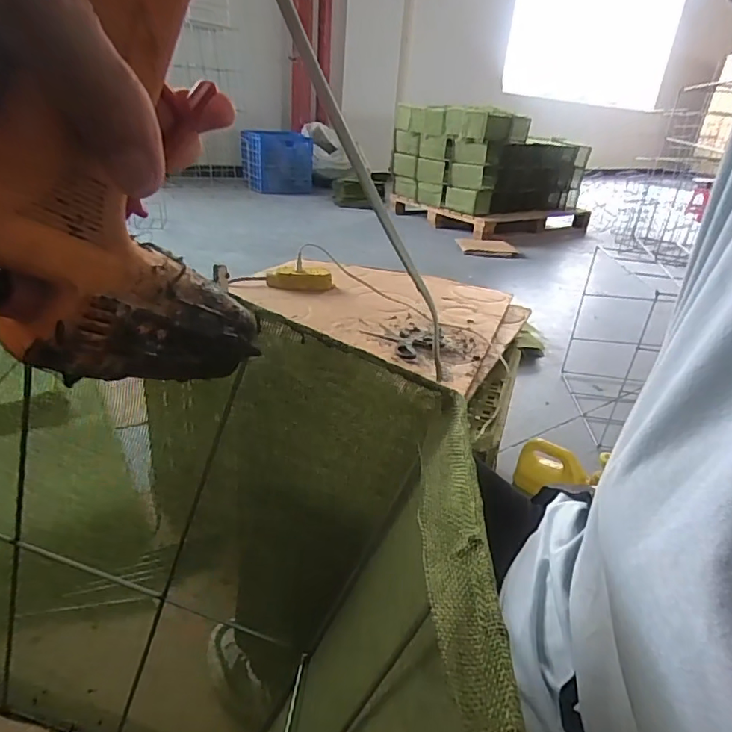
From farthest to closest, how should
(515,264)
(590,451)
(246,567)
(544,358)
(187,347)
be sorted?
(515,264), (544,358), (590,451), (246,567), (187,347)

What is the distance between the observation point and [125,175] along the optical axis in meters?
0.145

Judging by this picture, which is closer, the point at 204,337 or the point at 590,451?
the point at 204,337

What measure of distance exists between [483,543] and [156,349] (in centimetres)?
15.3

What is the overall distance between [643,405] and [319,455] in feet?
0.659

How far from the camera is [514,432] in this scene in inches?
49.06

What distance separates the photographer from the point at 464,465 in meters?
0.247

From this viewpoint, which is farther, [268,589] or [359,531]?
[268,589]

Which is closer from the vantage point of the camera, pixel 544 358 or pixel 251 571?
pixel 251 571

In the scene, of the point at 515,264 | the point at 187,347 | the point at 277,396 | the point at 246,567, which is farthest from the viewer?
the point at 515,264

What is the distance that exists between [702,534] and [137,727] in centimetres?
66.2

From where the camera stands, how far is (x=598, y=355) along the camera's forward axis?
1.502 m

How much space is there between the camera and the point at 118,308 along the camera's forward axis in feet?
0.580

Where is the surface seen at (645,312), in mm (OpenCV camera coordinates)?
(797, -152, 1431)

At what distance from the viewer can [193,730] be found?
60.4 centimetres

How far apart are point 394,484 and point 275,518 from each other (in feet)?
0.344

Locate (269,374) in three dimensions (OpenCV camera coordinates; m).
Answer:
(-0.062, 0.005, 0.320)

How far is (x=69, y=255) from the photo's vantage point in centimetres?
16.0

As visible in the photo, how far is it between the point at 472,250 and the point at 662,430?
2.666 m

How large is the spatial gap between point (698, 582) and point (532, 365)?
1.531m

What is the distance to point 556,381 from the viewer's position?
150.6 cm

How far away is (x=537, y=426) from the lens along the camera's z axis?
50.51 inches

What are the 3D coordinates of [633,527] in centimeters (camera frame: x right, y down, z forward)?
(11.2, 6.8, 21.1)
